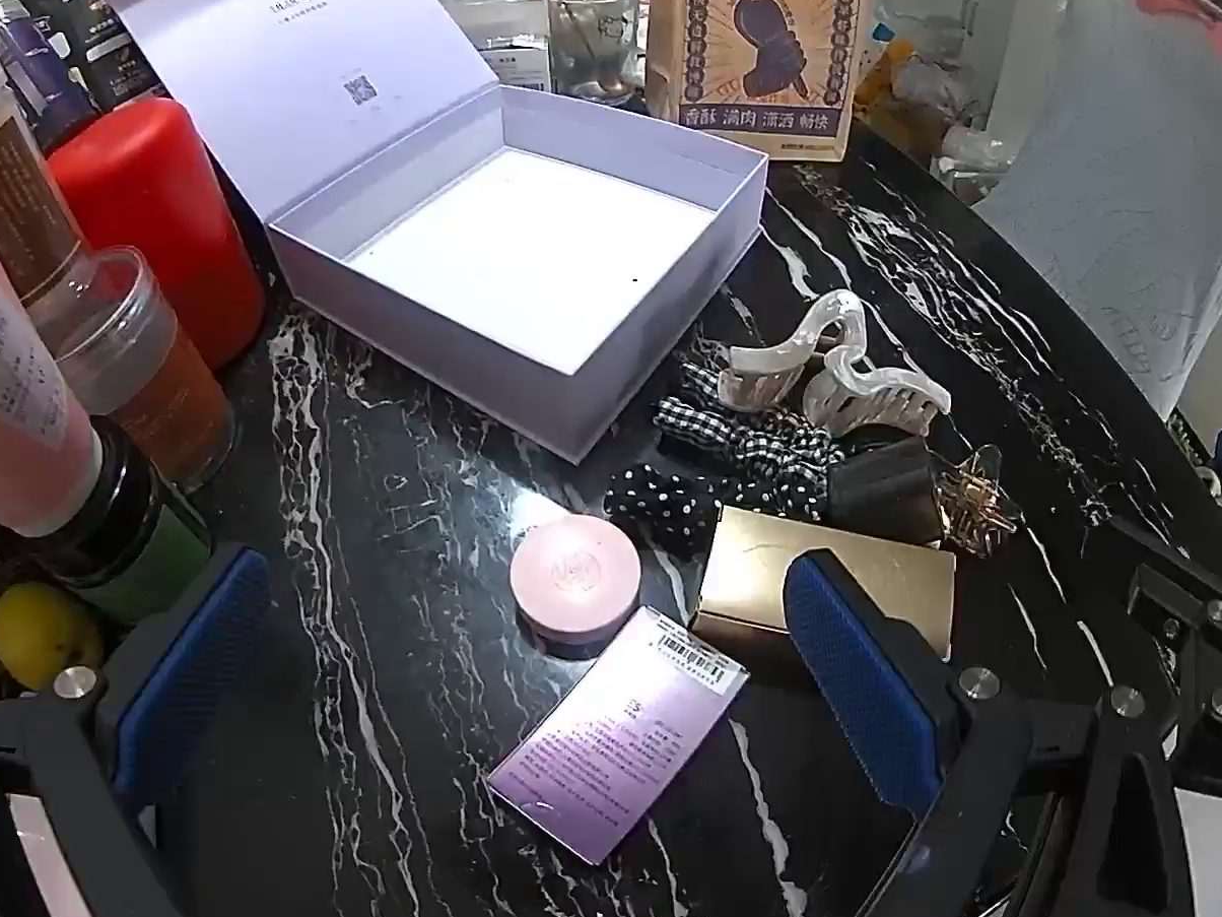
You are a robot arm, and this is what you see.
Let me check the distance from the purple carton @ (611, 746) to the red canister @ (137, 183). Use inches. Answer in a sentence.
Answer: The real-world distance between the purple carton @ (611, 746) and the red canister @ (137, 183) is approximately 12.6 inches.
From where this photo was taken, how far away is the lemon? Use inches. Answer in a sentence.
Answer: From the lens, the lemon is about 7.6 inches away.
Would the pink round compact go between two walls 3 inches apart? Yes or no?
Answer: yes
